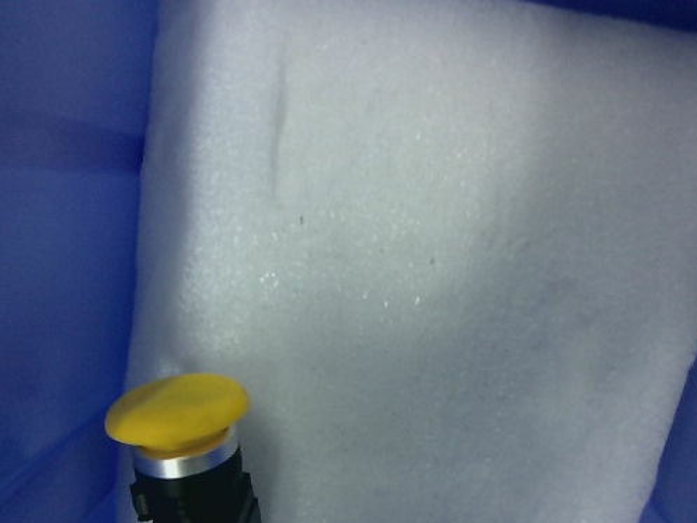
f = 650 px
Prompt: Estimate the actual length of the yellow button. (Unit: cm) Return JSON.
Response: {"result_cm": 3.9}

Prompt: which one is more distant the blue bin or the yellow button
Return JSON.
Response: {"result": "yellow button"}

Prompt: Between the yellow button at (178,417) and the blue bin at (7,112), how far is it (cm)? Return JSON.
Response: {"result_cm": 8.3}

